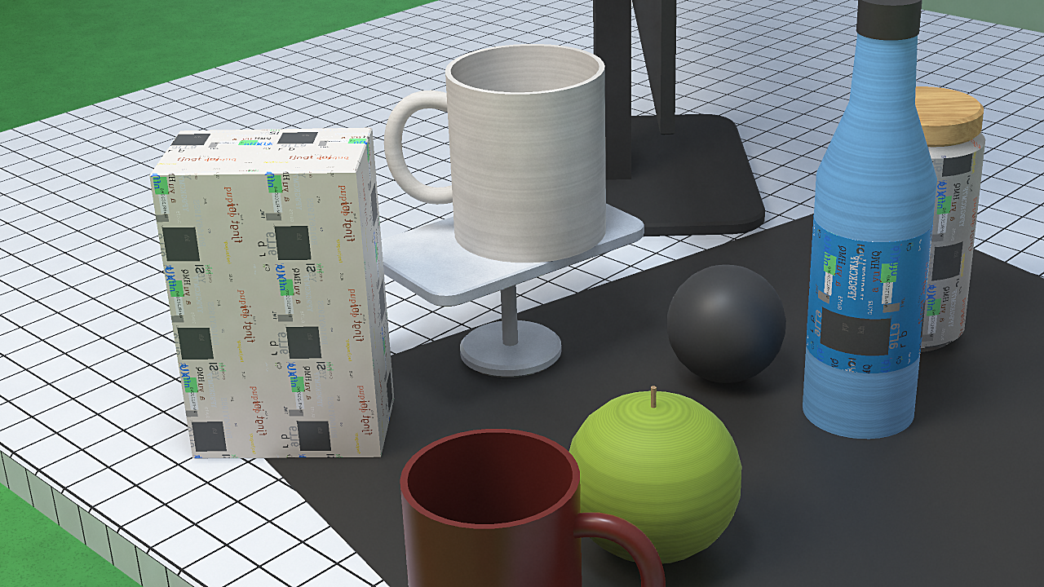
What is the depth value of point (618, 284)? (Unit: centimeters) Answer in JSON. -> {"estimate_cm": 98}
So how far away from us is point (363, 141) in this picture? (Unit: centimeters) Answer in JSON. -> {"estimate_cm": 76}
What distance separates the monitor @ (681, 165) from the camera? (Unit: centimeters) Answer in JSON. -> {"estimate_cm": 113}
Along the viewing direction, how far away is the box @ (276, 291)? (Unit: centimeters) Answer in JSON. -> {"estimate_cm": 76}
